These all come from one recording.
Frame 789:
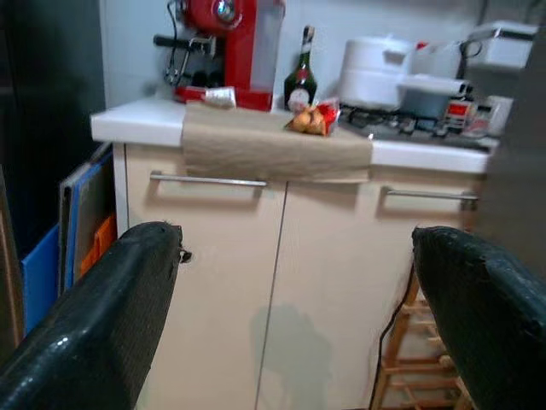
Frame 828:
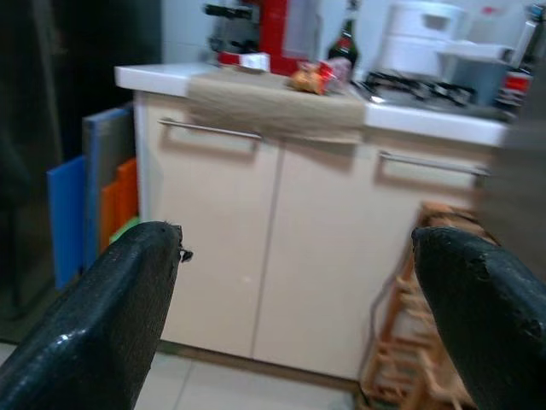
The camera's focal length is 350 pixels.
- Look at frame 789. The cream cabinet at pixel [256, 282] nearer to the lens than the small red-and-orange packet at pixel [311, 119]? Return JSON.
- {"result": false}
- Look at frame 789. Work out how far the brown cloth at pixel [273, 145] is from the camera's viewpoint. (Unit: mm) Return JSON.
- {"result_mm": 583}
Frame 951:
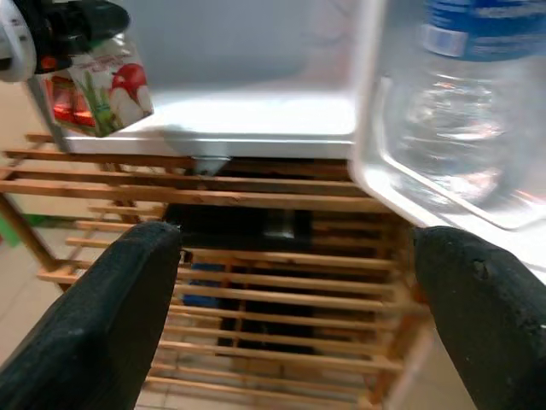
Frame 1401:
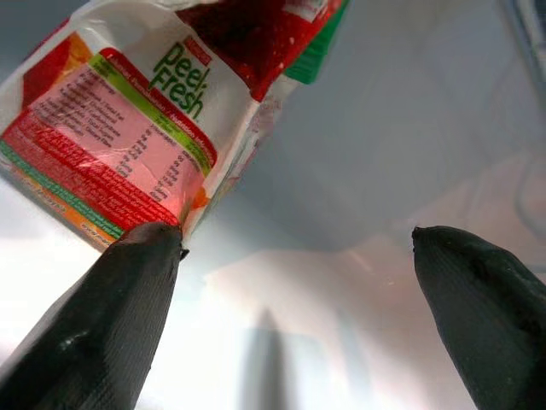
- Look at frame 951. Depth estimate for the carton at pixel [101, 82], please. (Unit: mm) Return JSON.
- {"result_mm": 307}
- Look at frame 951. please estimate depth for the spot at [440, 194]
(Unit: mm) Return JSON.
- {"result_mm": 209}
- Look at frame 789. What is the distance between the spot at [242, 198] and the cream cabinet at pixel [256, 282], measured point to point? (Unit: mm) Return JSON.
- {"result_mm": 186}
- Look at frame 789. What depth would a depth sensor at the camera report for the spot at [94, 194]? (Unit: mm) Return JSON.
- {"result_mm": 567}
